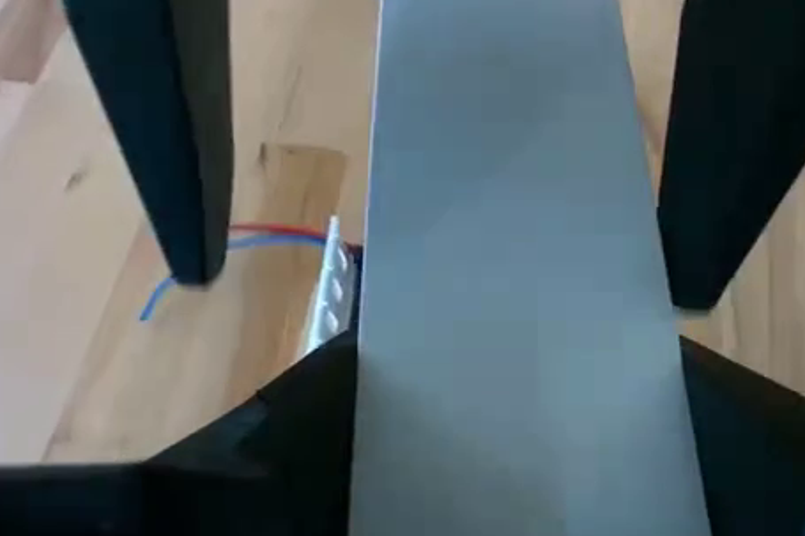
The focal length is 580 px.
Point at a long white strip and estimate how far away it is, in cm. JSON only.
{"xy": [526, 455], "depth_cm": 8.5}
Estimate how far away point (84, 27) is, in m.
0.074
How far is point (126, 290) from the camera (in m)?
0.282
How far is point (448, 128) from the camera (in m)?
0.109
